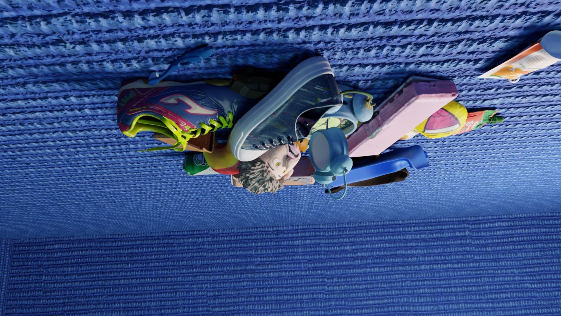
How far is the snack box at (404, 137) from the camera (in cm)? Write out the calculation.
Edges: (360, 126), (418, 130)
Actual span parallel to the image plane ≈ 12.0 cm
Span in the image = √((418 - 360)² + (130 - 126)²) = 58 px
Focal length ≈ 400 px
Distance from the camera = focal length · actual span / span in the image = 400 · 12.0 / 58 = 82.8 cm
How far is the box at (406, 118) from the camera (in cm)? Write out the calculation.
Edges: (349, 156), (451, 81)
Actual span parallel to the image plane ≈ 22.8 cm
Span in the image = √((451 - 349)² + (156 - 81)²) = 127 px
Distance from the camera = focal length · actual span / span in the image = 400 · 22.8 / 127 = 71.8 cm
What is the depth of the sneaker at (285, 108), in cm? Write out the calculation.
Edges: (237, 159), (333, 72)
Actual span parallel to the image plane ≈ 19.7 cm
Span in the image = √((333 - 237)² + (159 - 72)²) = 130 px
Distance from the camera = focal length · actual span / span in the image = 400 · 19.7 / 130 = 60.6 cm
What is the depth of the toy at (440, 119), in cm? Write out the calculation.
Edges: (426, 137), (464, 107)
Actual span parallel to the image plane ≈ 9.0 cm
Span in the image = √((464 - 426)² + (137 - 107)²) = 48 px
Distance from the camera = focal length · actual span / span in the image = 400 · 9.0 / 48 = 75.0 cm
